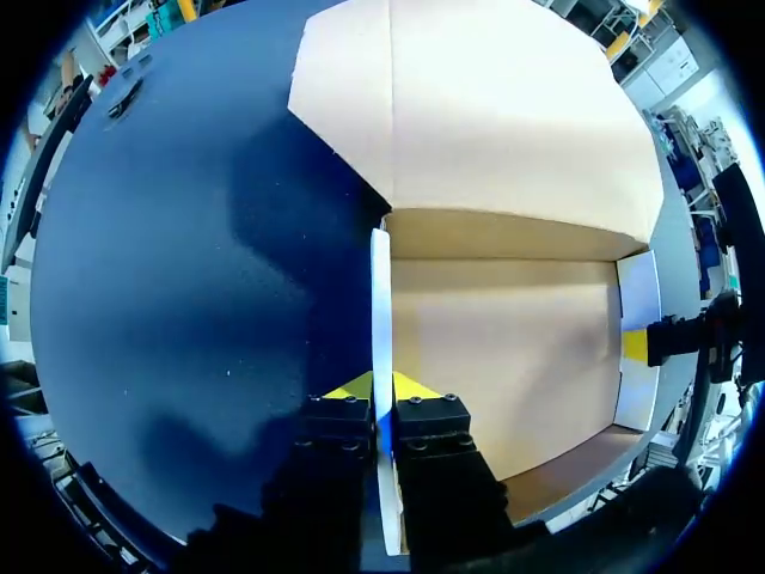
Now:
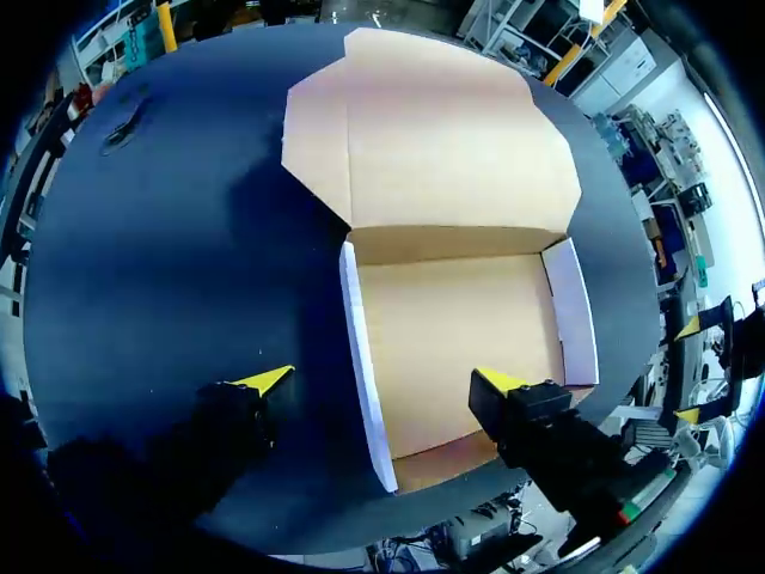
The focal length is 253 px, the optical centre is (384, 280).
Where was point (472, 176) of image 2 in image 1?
[552, 148]
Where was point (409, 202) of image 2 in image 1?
[465, 173]
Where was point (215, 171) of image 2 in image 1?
[219, 136]
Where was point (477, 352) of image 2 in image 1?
[529, 385]
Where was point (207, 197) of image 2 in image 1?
[206, 167]
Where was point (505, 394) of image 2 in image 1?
on the gripper
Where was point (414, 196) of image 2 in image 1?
[473, 165]
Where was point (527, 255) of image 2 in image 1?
[601, 264]
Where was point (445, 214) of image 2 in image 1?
[517, 197]
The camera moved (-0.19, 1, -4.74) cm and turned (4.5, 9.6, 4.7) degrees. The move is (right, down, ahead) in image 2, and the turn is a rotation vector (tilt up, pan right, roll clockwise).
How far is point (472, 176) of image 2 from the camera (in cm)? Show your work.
In image 1: (552, 148)
Lens distortion: too large to triangulate
Estimated depth: about 14.4 cm
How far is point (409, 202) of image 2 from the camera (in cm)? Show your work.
In image 1: (465, 173)
Lens distortion: too large to triangulate
Estimated depth: about 13.3 cm
